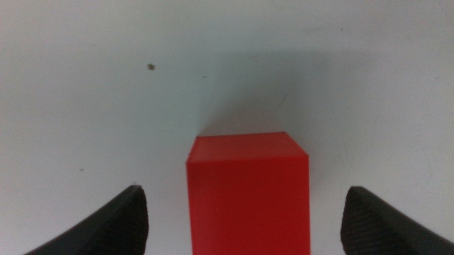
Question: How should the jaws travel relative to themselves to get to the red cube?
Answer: Right by 0.2cm, up by 1.6cm, forward by 0.7cm

